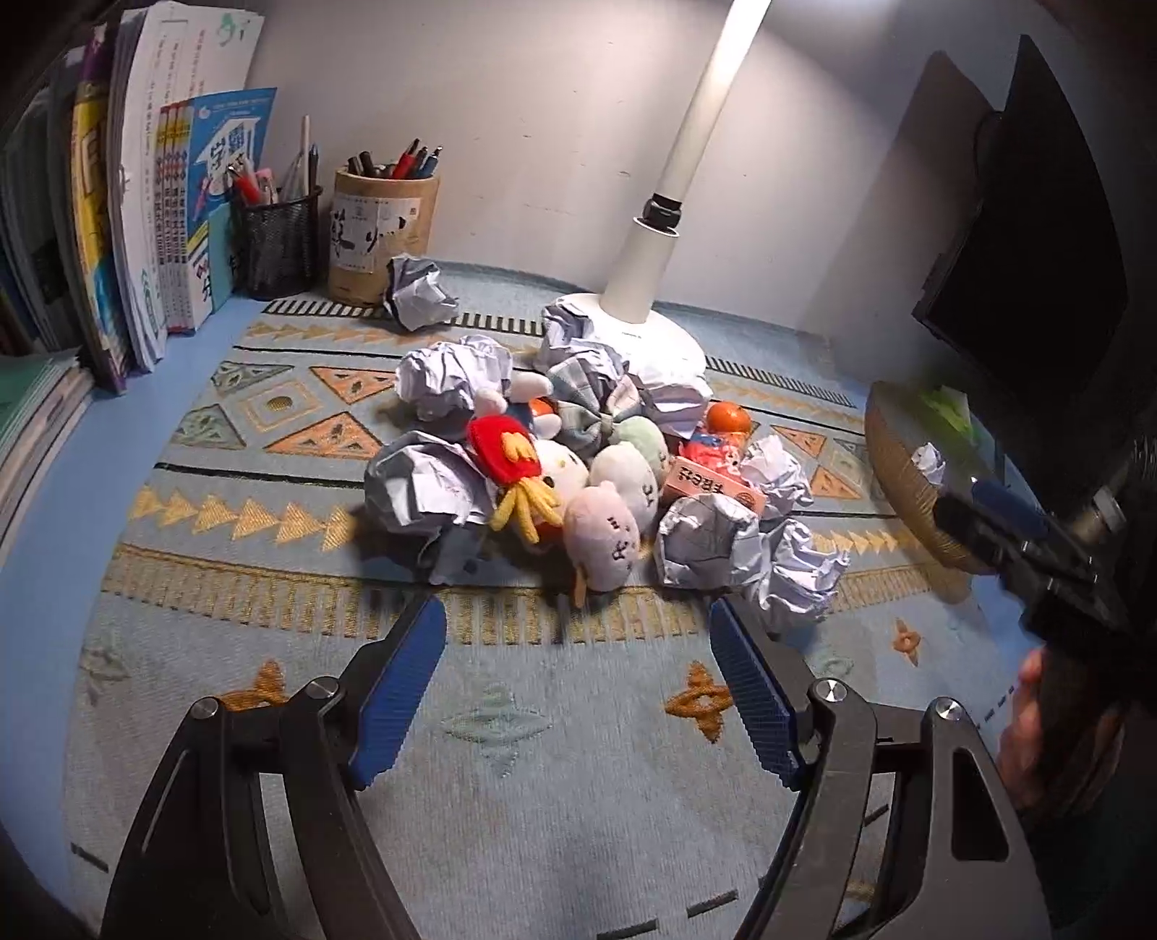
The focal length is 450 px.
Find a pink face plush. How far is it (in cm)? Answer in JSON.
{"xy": [600, 533], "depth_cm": 19.8}
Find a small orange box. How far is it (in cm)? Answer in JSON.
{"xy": [688, 478], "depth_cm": 23.7}
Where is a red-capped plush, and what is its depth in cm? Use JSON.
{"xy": [484, 432], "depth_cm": 18.9}
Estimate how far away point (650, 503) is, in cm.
23.3
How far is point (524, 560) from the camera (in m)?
0.226
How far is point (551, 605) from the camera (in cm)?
21.2
